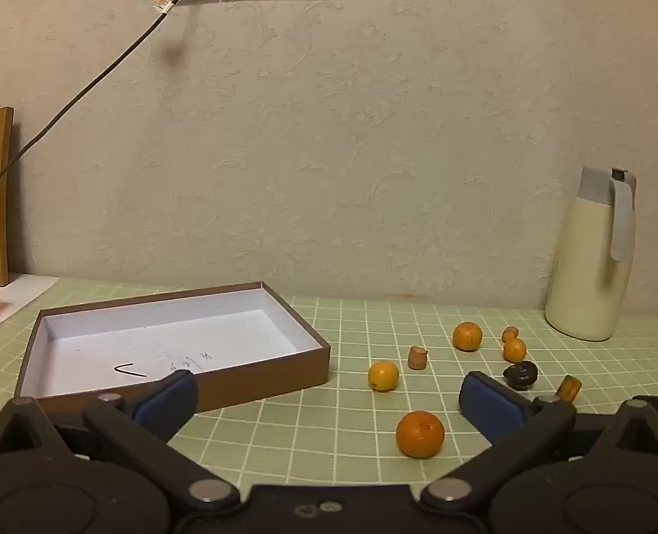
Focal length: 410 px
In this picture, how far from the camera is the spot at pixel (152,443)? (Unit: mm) 72 mm
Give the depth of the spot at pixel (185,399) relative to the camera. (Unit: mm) 127 mm
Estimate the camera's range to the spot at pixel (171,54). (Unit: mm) 573 mm
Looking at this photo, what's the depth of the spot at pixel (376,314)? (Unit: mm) 618 mm
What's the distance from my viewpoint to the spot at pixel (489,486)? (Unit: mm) 60 mm
